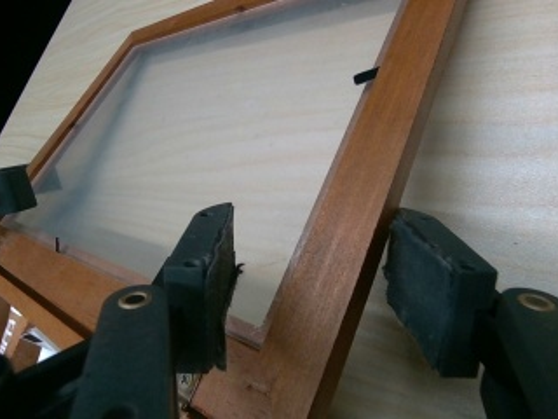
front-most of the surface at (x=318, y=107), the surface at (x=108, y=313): the surface at (x=108, y=313)
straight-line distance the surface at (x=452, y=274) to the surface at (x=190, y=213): 148 mm
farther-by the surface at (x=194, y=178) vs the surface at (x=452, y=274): 140 mm
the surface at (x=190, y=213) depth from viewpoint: 193 mm
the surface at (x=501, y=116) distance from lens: 125 mm
